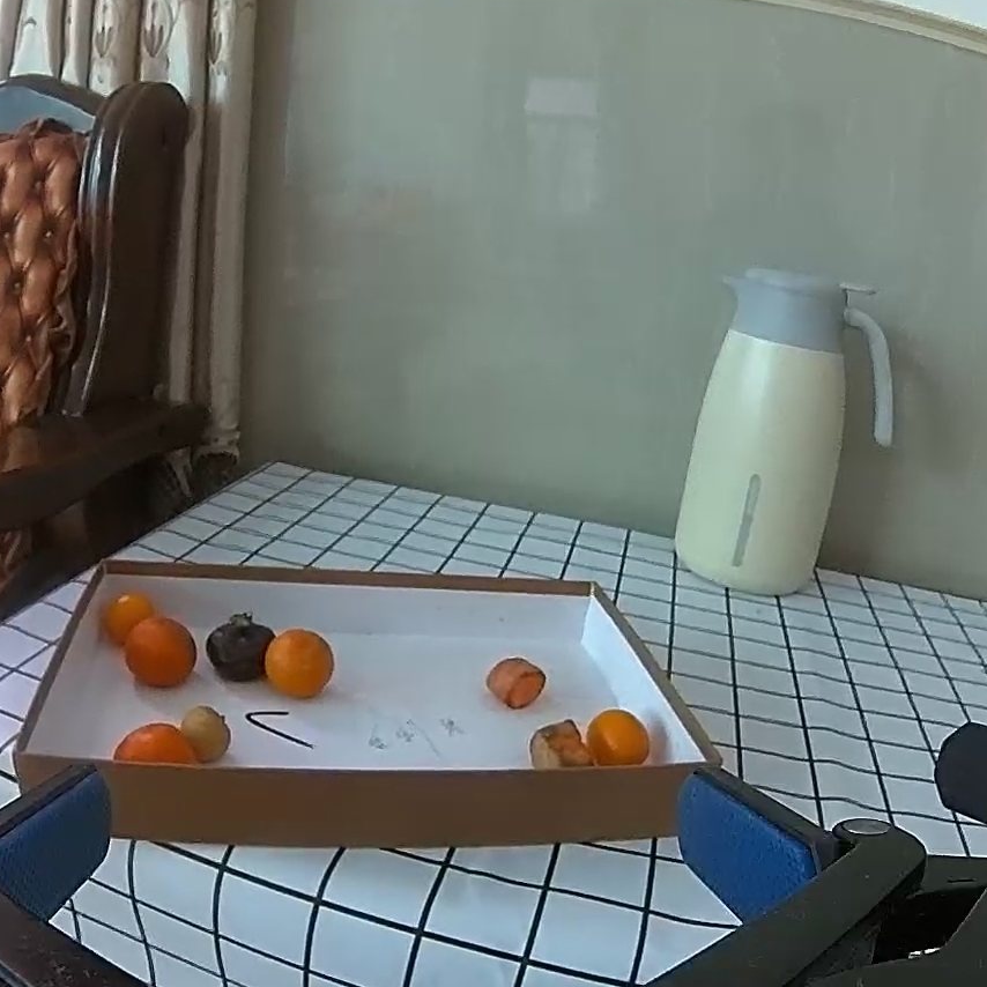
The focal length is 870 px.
Slicing the image top to bottom at a point between the dark round fruit at pixel x=234, y=645 and the cream thermos jug, would the cream thermos jug be in the left or right half?
Options: right | left
=> right
After rotating the photo 90 degrees counterclockwise, is the cream thermos jug higher or lower than the small tan fruit at pixel x=208, y=734?
Options: lower | higher
=> higher
If a hook dragged the small tan fruit at pixel x=208, y=734 horizontally until it reached the nearer side edge of the picture, would it move right or left?
Options: right | left
=> left
Pushed sideways the short way to the frame's border, which border does the dark round fruit at pixel x=234, y=645 hit, left or right?
Options: left | right
=> left
